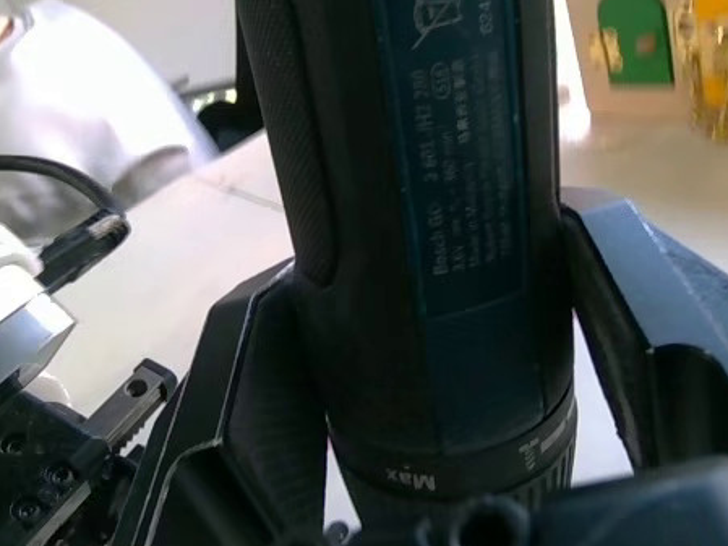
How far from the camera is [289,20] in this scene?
58 mm

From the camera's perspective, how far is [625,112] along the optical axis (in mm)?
450

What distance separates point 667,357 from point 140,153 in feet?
3.126

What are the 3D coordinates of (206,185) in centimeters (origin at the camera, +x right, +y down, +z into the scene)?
(-16.2, -9.1, 65.2)

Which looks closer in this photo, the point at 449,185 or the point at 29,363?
the point at 449,185

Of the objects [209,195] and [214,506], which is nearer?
[214,506]

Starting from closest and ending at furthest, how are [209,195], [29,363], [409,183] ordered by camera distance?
[409,183] → [29,363] → [209,195]

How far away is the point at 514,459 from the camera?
8.2 cm

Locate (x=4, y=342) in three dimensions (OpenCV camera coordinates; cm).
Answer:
(-6.9, 1.3, 12.3)

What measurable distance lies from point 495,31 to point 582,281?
0.031m

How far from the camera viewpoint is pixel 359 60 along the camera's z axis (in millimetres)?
57

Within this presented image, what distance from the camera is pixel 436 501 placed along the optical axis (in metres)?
0.083

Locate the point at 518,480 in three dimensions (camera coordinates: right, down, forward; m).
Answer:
(0.020, 0.027, 0.083)

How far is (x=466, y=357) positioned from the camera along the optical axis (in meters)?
0.072

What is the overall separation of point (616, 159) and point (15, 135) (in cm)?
81.8

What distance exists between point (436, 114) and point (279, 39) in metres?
0.017

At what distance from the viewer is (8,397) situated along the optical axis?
14.1 cm

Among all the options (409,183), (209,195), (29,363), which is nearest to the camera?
(409,183)

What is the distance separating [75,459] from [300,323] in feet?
0.313

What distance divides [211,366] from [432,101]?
0.036 m

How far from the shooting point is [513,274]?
0.070 metres

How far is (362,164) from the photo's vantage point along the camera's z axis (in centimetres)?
6.2

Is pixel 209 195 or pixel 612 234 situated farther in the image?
pixel 209 195
